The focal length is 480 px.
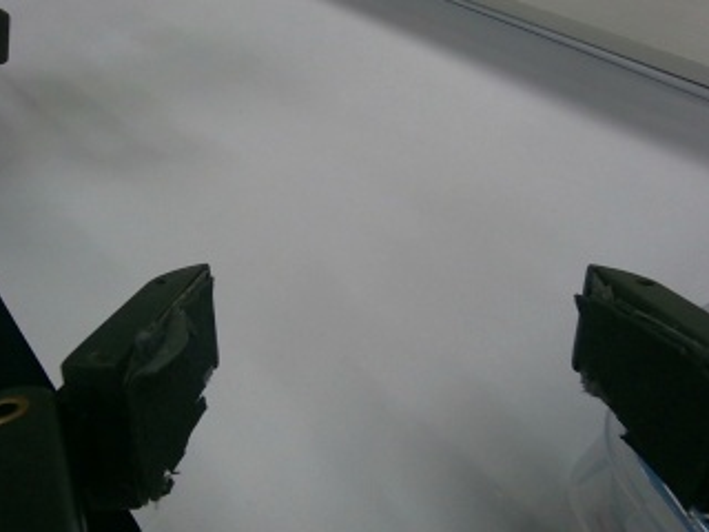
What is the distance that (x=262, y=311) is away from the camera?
20.2 cm

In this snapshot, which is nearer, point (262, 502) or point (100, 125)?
point (262, 502)

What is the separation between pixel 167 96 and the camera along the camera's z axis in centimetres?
28.9

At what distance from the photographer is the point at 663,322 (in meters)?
0.076

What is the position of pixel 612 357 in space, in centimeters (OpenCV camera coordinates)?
(4.6, 1.6, 8.5)

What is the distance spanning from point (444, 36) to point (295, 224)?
0.164m

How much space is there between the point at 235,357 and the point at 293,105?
153mm

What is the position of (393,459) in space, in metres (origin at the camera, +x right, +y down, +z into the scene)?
(0.013, 0.067, 0.166)

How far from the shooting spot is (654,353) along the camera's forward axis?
76 millimetres

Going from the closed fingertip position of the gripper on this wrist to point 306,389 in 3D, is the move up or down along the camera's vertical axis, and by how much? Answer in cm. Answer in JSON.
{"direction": "down", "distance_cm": 4.0}

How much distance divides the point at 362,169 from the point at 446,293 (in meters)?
0.081

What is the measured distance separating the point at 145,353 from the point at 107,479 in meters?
0.018

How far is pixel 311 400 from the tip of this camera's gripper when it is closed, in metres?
0.084

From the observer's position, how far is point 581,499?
0.153 m

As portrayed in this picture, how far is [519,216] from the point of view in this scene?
21.6cm

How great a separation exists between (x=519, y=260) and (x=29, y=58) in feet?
1.131

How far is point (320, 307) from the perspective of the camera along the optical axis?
0.659 ft

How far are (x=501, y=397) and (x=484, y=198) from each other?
0.094 metres

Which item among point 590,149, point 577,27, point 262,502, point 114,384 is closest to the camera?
point 114,384

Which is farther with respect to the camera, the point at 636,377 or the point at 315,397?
the point at 315,397

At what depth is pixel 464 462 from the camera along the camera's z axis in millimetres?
163

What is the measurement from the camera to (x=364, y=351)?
0.618 ft

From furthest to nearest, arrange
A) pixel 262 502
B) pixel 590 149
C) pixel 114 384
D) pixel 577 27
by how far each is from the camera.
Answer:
pixel 577 27 > pixel 590 149 > pixel 262 502 > pixel 114 384

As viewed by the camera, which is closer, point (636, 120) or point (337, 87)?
point (636, 120)

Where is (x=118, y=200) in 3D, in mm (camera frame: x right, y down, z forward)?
(-120, -33, 245)

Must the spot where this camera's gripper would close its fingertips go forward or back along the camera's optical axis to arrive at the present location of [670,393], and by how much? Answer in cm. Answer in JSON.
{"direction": "back", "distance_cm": 4.0}

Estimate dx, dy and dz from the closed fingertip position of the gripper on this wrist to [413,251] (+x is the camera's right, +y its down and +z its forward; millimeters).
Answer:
(17, -13, 99)
